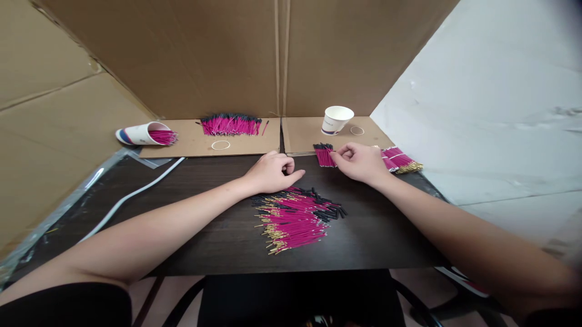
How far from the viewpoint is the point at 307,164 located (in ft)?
1.230

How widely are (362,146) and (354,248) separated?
0.821ft

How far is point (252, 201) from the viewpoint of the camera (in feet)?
0.994

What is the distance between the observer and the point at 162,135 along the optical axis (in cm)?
38.6

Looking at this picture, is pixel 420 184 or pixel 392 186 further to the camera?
pixel 420 184

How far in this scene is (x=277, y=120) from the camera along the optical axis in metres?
0.471

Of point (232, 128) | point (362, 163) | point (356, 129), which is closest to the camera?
point (362, 163)

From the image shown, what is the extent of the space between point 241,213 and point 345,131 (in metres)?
0.418

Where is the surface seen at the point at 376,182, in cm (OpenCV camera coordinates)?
(17.6, 4.7, 27.8)

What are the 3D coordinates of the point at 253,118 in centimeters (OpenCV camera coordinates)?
(-10.1, -19.1, 45.3)

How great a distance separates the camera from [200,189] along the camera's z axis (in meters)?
0.335

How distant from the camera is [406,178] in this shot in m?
0.367

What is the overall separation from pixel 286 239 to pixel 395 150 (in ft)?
1.253

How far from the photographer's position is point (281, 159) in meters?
0.305

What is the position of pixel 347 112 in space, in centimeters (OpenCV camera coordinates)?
(16.1, -17.8, 37.7)

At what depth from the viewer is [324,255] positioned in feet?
0.804

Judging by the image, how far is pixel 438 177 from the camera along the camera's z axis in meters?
0.332

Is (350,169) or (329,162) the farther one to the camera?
(329,162)

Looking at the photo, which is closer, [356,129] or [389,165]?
[389,165]

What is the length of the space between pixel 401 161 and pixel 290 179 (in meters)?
0.283

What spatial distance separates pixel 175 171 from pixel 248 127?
0.247m

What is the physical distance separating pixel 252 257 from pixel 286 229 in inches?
2.97

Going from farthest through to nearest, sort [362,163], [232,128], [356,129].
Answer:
[356,129] > [232,128] > [362,163]
